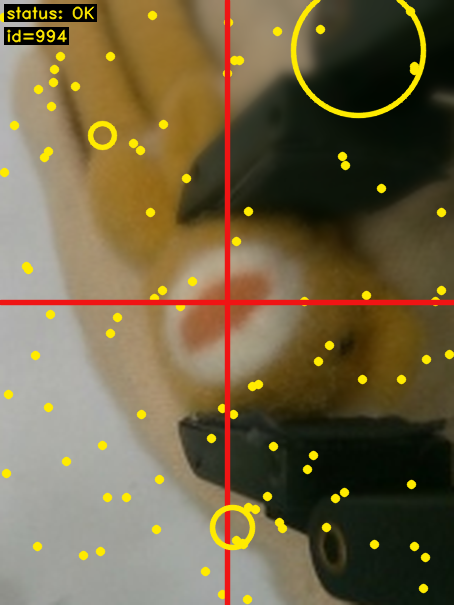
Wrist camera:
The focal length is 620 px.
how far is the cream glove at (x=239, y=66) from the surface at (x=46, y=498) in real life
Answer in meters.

0.136 m

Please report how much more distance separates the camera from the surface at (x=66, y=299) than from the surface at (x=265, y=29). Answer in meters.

0.063 m

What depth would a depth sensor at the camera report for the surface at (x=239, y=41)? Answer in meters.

0.127 m

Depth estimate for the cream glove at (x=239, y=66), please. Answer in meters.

0.124 m

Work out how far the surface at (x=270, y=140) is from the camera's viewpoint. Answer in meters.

0.077 m

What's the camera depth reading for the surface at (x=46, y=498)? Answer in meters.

0.185 m

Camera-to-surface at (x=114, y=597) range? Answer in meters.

0.173 m

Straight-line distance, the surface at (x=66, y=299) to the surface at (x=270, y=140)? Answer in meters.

0.122 m

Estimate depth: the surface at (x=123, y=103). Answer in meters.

0.140 m

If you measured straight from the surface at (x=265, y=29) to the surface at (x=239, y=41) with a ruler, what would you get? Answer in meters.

0.007 m

